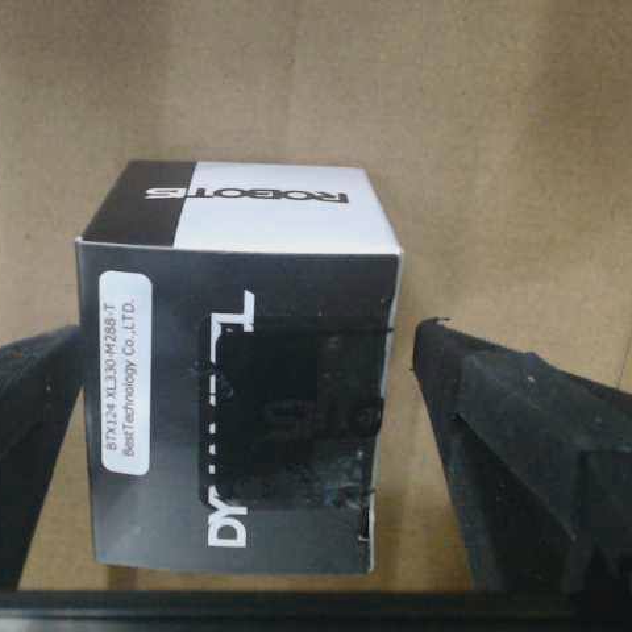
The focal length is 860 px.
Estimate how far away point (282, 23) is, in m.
0.16
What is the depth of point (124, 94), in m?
0.17
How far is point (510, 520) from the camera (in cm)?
12.1
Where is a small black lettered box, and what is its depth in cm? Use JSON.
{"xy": [240, 283], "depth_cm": 12.5}
